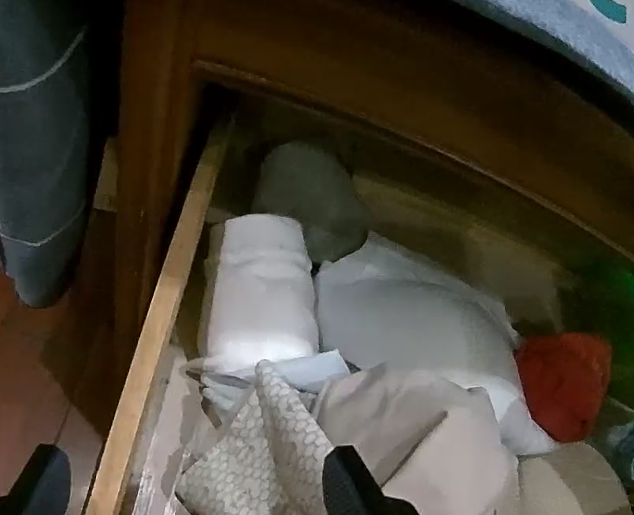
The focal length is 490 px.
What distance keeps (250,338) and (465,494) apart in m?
0.13

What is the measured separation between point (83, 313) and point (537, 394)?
475 millimetres

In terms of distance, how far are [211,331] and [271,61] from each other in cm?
13.9

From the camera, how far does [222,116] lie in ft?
0.90

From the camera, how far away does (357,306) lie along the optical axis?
28.2cm

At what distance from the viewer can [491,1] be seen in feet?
0.32

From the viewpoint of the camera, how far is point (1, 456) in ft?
1.29

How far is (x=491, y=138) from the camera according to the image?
193 millimetres

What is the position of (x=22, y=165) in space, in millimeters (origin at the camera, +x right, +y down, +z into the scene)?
(-130, -46, 187)

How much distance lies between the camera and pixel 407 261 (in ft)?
1.04

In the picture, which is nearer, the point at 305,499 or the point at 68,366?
the point at 305,499

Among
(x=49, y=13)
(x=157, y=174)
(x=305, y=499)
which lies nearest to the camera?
(x=49, y=13)

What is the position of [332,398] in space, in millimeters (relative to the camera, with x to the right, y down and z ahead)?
(8, 59, 199)

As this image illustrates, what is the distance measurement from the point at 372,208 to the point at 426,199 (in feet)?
0.18

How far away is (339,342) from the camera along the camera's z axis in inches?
10.41

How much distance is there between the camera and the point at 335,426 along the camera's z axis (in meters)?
0.19

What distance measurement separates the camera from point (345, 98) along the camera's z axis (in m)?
0.19

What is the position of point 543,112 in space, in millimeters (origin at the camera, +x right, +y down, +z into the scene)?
(93, -59, 173)

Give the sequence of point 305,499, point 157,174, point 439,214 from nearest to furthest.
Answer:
point 305,499 → point 157,174 → point 439,214

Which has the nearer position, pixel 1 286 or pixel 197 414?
pixel 197 414

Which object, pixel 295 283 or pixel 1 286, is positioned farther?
pixel 1 286

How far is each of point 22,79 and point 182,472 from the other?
0.20 metres

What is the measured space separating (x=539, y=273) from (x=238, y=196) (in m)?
0.28
